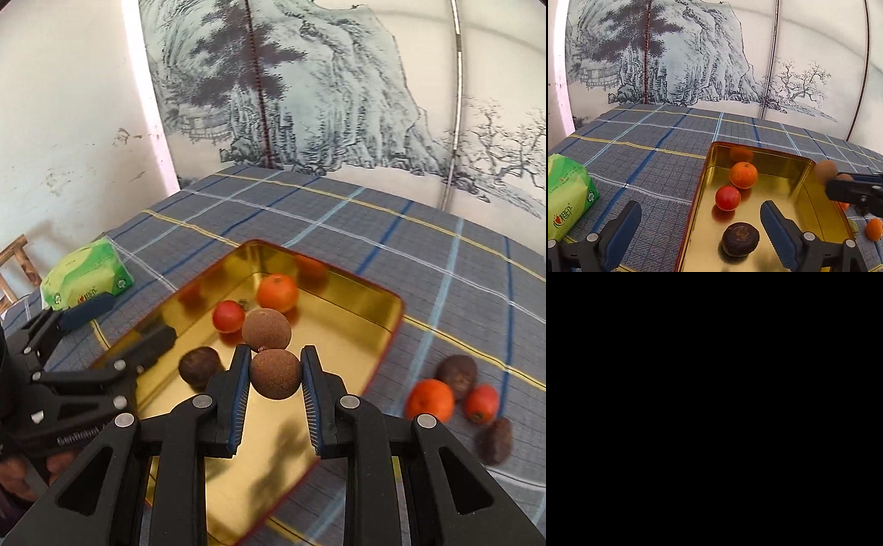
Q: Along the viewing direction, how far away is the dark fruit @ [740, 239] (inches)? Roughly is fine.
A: 5
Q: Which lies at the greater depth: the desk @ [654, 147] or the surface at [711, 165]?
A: desk @ [654, 147]
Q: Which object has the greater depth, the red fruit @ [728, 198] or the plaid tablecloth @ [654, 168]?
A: plaid tablecloth
